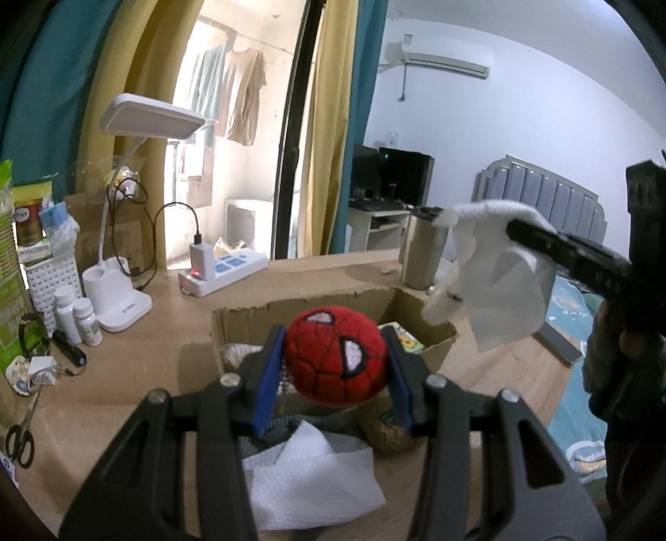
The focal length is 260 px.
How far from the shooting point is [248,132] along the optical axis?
1.464 metres

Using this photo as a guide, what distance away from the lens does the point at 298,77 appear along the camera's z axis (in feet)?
3.399

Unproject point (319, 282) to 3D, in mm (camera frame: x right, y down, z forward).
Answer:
(-23, 27, 506)

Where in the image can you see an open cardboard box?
(277,313)

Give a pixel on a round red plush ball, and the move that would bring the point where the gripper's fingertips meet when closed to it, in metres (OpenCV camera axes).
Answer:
[339,353], offset (0.003, -0.002, -0.037)

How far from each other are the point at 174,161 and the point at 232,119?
2.961 feet

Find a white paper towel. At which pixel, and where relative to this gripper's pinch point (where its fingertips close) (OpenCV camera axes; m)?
(308, 474), offset (-0.016, 0.112, 0.007)

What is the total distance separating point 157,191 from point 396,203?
65.43 inches

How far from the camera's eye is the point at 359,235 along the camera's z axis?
4.745 ft

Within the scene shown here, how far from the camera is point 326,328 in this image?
0.102 meters

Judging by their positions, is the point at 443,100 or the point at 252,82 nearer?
the point at 252,82

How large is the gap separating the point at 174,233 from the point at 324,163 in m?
1.786

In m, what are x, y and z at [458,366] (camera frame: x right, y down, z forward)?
(0.180, 0.137, 0.309)

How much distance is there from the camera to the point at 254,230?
237.2 centimetres

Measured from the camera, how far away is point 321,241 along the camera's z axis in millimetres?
1189

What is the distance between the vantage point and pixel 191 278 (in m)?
0.393

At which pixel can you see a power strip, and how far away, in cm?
[224, 270], 44.0 cm

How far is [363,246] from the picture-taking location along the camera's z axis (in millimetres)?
1456

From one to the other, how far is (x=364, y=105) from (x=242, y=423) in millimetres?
1901

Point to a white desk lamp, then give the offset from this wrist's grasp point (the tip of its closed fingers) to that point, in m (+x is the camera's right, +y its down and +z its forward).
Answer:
(125, 266), offset (-0.327, -0.039, 0.176)

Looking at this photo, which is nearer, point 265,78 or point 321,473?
point 321,473

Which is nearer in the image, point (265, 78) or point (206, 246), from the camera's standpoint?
point (206, 246)
